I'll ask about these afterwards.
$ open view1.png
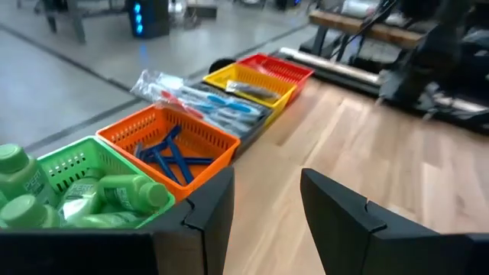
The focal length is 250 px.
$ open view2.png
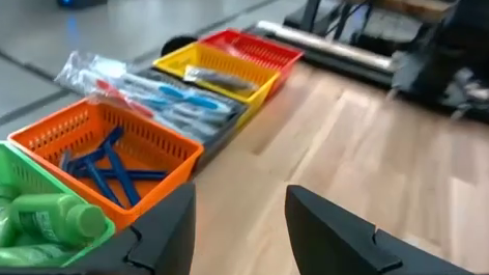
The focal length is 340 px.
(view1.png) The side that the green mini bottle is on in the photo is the left.
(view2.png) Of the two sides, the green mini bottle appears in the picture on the left.
